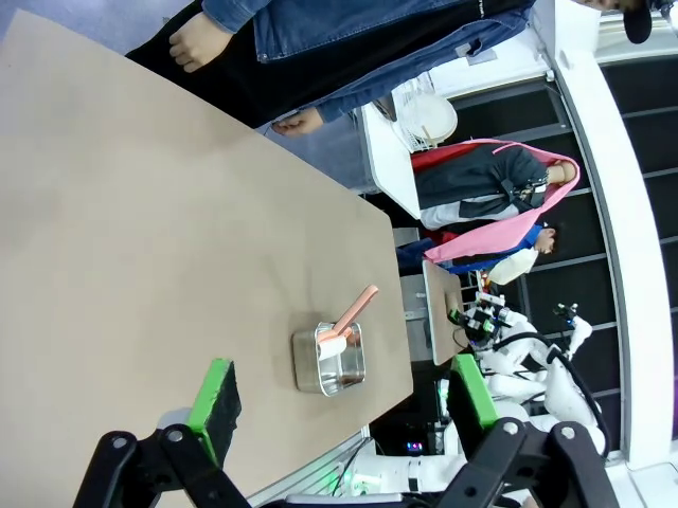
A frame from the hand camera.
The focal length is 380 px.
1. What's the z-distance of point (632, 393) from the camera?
3.32 m
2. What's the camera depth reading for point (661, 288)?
3.30 m
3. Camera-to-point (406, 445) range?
2.63 m
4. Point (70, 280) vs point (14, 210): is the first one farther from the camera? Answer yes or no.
yes
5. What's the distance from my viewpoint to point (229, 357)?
0.50 m
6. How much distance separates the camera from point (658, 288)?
3.33 m
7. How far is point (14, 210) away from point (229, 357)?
0.33 m
